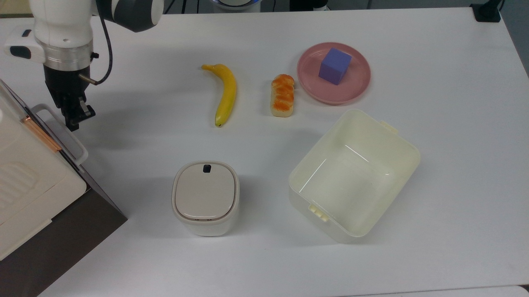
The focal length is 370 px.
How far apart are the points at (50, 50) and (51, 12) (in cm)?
7.0
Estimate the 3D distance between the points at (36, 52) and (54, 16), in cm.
8.6
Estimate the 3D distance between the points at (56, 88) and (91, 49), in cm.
9.6
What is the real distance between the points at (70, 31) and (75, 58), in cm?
4.9
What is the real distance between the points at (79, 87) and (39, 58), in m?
0.079
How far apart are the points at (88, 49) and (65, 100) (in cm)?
12.6
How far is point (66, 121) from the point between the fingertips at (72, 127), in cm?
2.5
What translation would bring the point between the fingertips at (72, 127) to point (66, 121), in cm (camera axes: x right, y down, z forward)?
0.0, -1.2, -2.4
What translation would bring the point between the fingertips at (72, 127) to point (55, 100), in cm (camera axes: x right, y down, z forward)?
-1.2, -5.2, -4.0
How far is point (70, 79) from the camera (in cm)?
63.6
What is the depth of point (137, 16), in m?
0.608
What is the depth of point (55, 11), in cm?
53.5
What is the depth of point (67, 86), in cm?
64.4
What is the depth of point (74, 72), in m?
0.636
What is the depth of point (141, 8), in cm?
60.4
